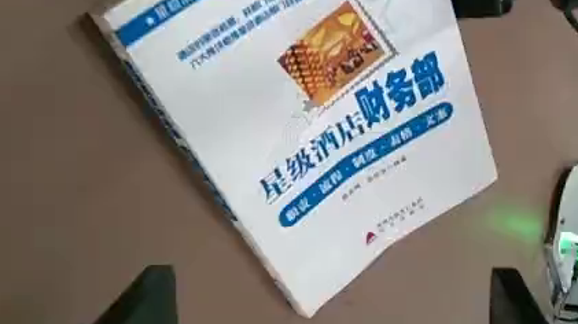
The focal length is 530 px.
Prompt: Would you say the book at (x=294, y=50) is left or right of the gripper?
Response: left

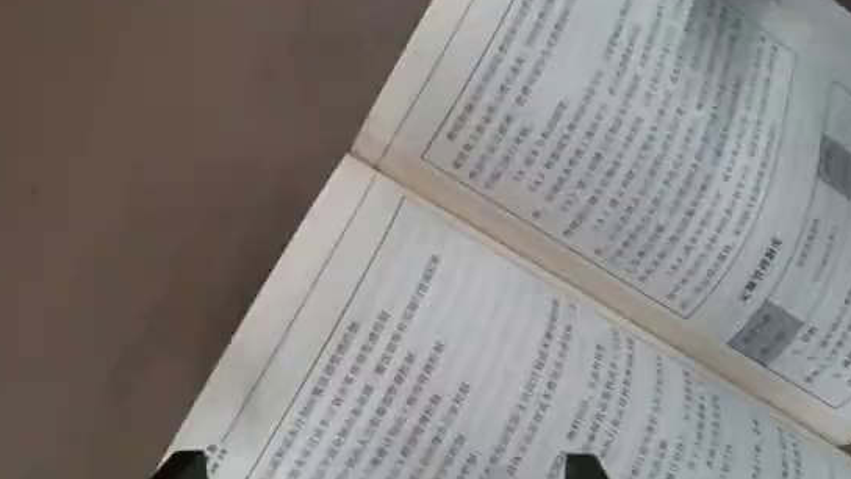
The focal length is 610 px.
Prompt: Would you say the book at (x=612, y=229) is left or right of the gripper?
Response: right

